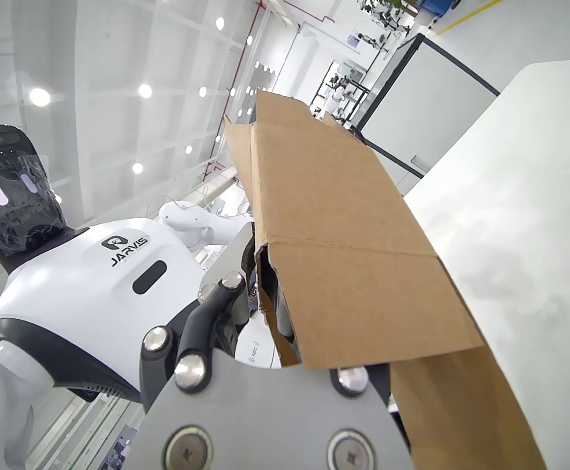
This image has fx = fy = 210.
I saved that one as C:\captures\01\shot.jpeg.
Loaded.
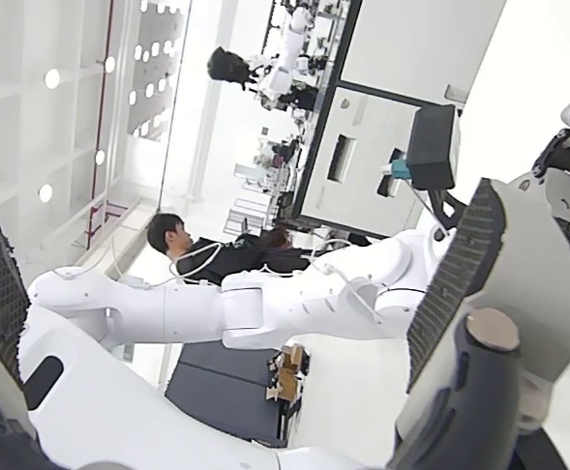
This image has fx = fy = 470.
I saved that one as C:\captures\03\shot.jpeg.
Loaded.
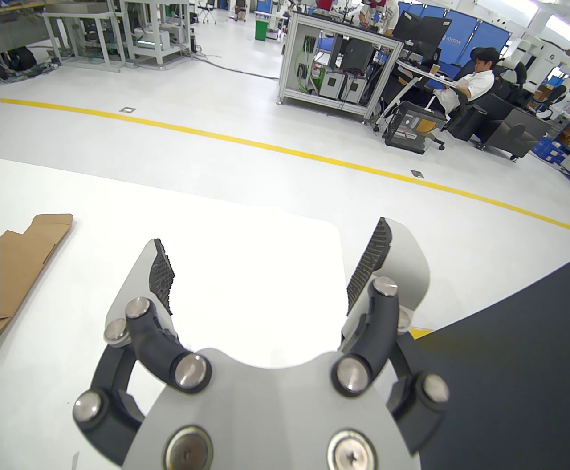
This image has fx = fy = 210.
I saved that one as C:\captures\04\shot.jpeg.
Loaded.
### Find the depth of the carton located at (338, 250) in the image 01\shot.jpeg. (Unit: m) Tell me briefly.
Approximately 0.08 m.

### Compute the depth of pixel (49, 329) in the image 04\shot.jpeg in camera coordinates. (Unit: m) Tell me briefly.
0.26 m, roughly.

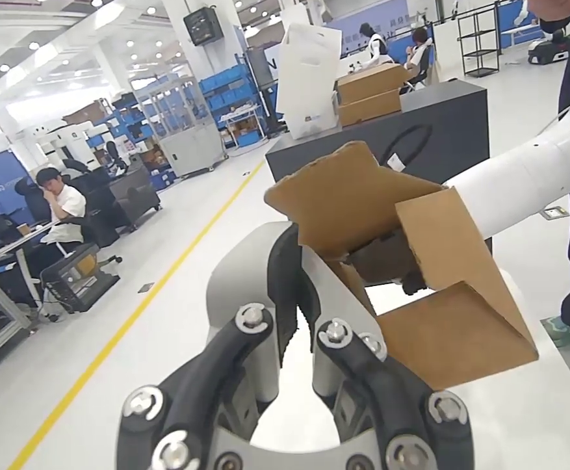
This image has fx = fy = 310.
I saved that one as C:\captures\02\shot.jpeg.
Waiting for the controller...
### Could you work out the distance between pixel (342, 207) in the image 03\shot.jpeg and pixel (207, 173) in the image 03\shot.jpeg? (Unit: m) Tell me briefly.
Estimated: 5.22 m.

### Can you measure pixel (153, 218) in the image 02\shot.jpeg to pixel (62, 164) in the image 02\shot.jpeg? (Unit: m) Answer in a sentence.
The distance is about 1.25 m.

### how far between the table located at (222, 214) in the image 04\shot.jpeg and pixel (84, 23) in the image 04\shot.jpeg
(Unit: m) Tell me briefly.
Best guess: 4.68 m.

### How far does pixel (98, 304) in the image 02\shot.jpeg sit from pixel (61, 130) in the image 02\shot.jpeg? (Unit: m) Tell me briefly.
Estimated: 2.66 m.

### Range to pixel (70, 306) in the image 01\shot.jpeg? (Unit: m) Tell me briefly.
Roughly 0.28 m from the viewpoint.

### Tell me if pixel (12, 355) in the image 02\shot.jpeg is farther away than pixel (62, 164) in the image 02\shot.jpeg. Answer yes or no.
No.

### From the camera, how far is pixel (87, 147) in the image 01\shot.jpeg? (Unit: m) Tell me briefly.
Somewhere near 3.32 m.

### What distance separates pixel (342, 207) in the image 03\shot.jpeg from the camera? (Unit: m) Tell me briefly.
Approximately 1.30 m.

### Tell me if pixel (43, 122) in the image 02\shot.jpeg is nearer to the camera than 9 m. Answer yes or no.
Yes.

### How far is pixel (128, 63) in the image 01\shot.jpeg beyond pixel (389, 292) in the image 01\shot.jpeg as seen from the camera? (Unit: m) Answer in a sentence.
Pixel (128, 63) in the image 01\shot.jpeg sits 3.21 m further back.

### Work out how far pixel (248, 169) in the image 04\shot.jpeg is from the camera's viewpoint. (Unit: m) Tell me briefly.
Looks like 1.64 m.

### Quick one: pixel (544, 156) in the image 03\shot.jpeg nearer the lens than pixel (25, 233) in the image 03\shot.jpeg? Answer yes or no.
Yes.

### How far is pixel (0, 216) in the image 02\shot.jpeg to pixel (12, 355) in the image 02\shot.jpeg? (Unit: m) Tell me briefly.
1.11 m or so.

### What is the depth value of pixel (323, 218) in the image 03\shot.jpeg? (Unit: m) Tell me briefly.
Close to 1.32 m.

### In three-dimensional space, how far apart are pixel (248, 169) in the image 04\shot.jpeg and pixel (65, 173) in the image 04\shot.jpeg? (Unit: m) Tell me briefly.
Roughly 1.27 m in a straight line.

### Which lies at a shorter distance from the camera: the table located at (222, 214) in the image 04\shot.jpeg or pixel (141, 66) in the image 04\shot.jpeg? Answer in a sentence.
That would be the table located at (222, 214) in the image 04\shot.jpeg.

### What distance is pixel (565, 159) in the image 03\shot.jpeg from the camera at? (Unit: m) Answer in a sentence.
I'd estimate 0.37 m.

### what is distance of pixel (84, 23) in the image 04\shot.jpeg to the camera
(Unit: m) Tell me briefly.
Maybe 2.82 m.

